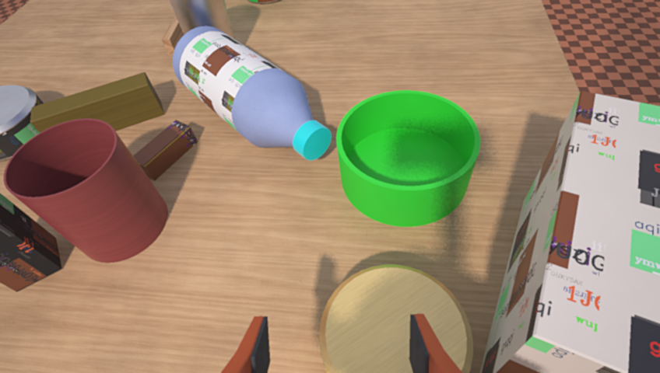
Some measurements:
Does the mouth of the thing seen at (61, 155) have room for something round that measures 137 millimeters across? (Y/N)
N
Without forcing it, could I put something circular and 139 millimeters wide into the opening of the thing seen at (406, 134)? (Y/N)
N
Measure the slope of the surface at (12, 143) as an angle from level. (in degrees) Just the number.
90
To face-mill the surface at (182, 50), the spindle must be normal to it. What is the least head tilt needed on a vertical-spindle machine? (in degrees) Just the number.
38
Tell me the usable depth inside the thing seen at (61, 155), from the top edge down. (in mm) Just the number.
77
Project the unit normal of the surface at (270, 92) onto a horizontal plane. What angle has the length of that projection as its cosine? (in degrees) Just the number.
59
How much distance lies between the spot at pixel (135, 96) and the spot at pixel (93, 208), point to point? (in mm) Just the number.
165
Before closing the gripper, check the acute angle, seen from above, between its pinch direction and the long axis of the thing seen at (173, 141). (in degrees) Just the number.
57
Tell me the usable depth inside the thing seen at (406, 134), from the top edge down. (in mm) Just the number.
39
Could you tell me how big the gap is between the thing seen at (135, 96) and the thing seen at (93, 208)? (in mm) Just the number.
89
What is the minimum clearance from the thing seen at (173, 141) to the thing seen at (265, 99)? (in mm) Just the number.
25
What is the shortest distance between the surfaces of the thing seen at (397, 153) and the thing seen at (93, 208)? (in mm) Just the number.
147
